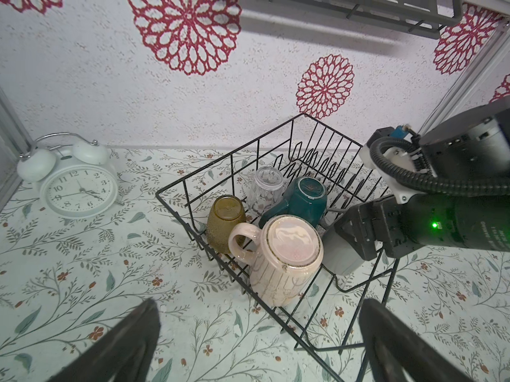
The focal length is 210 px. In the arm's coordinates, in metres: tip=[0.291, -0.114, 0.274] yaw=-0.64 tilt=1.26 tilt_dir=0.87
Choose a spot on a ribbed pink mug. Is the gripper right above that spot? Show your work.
Ribbed pink mug: at (285, 261)
Going straight down, the gripper lands at: (229, 381)
Offset right in the picture ≈ 0.046 m
Offset up in the picture ≈ 0.090 m
Picture right, in the arm's axes = (cos(yaw), sin(yaw)) = (cos(-0.64), sin(-0.64)) = (0.802, -0.597)
Picture up, in the arm's axes = (-sin(yaw), cos(yaw)) = (0.597, 0.802)
Move = offset right × picture right + offset up × picture up = 0.046 × (0.802, -0.597) + 0.090 × (0.597, 0.802) = (0.091, 0.045) m
Goal = tip + move = (0.291, -0.114) + (0.091, 0.045) = (0.382, -0.069) m
Distance to move = √(0.091² + 0.045²) = 0.102 m
Lined up (within 0.02 m)? 0.102 ≥ 0.02, so no
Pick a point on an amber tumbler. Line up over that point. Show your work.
Amber tumbler: at (224, 221)
Going straight down, the gripper lands at: (229, 381)
Offset right in the picture ≈ -0.035 m
Offset up in the picture ≈ 0.167 m
Picture right, in the arm's axes = (cos(yaw), sin(yaw)) = (cos(-0.64), sin(-0.64)) = (0.802, -0.597)
Picture up, in the arm's axes = (-sin(yaw), cos(yaw)) = (0.597, 0.802)
Move = offset right × picture right + offset up × picture up = -0.035 × (0.802, -0.597) + 0.167 × (0.597, 0.802) = (0.072, 0.155) m
Goal = tip + move = (0.291, -0.114) + (0.072, 0.155) = (0.363, 0.041) m
Distance to move = √(0.072² + 0.155²) = 0.171 m
Lined up to begin with (within 0.02 m)? 0.171 ≥ 0.02, so no
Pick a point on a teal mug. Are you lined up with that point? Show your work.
Teal mug: at (305, 198)
Going straight down, the gripper lands at: (229, 381)
Offset right in the picture ≈ 0.087 m
Offset up in the picture ≈ 0.197 m
Picture right, in the arm's axes = (cos(yaw), sin(yaw)) = (cos(-0.64), sin(-0.64)) = (0.802, -0.597)
Picture up, in the arm's axes = (-sin(yaw), cos(yaw)) = (0.597, 0.802)
Move = offset right × picture right + offset up × picture up = 0.087 × (0.802, -0.597) + 0.197 × (0.597, 0.802) = (0.187, 0.106) m
Goal = tip + move = (0.291, -0.114) + (0.187, 0.106) = (0.478, -0.008) m
Distance to move = √(0.187² + 0.106²) = 0.215 m
Lined up (within 0.02 m)? 0.215 ≥ 0.02, so no
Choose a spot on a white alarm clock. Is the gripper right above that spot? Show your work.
White alarm clock: at (77, 188)
Going straight down, the gripper lands at: (229, 381)
Offset right in the picture ≈ -0.271 m
Offset up in the picture ≈ 0.211 m
Picture right, in the arm's axes = (cos(yaw), sin(yaw)) = (cos(-0.64), sin(-0.64)) = (0.802, -0.597)
Picture up, in the arm's axes = (-sin(yaw), cos(yaw)) = (0.597, 0.802)
Move = offset right × picture right + offset up × picture up = -0.271 × (0.802, -0.597) + 0.211 × (0.597, 0.802) = (-0.091, 0.331) m
Goal = tip + move = (0.291, -0.114) + (-0.091, 0.331) = (0.200, 0.217) m
Distance to move = √((-0.091)² + 0.331²) = 0.343 m
Lined up (within 0.02 m)? 0.343 ≥ 0.02, so no
